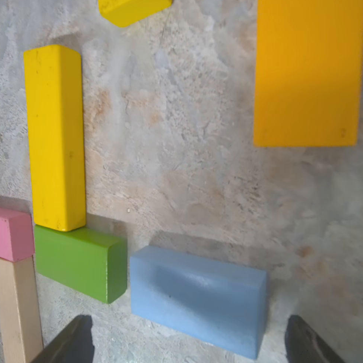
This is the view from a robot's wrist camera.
<question>Which direction along each gripper axis, and how far, to get the fingertips on the blue block at [196, 300] in centimeters? No need to be exact. Just the number. Count right and up and forward as positive.</question>
<answer>[0, 0, 1]</answer>
<question>Does the green block at [79, 265] appear on the right-hand side relative to the gripper?</question>
<answer>No.</answer>
<question>How far must you still advance to be level with the green block at [79, 265] in centimeters? No need to be exact. Just the number.</question>
<answer>4</answer>
